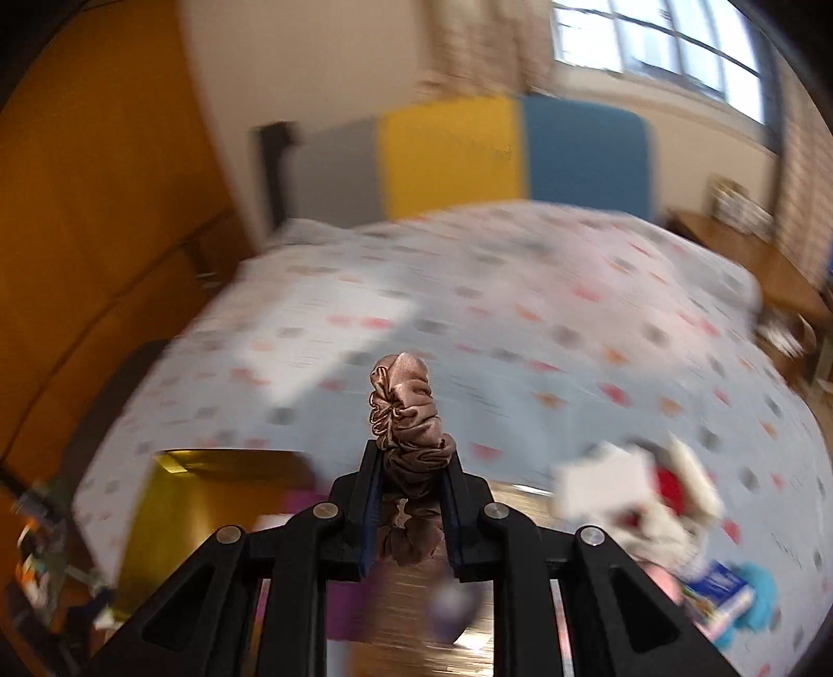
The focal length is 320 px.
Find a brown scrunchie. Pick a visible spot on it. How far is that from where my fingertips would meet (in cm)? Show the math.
Where the fingertips would meet: at (411, 452), depth ≈ 12.9 cm
Brown scrunchie: at (406, 424), depth ≈ 9.9 cm
Forward = object depth − fingertip depth = 9.9 − 12.9 = -3.0 cm
Right of the fingertips ≈ -0.2 cm
Down from the fingertips ≈ -1.8 cm
Straight-line distance = √(forward² + right² + down²) = √((-3.0)² + (-0.2)² + (-1.8)²) = 3.5 cm
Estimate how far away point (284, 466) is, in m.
0.344
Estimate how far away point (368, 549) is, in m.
0.071
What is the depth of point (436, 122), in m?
0.674
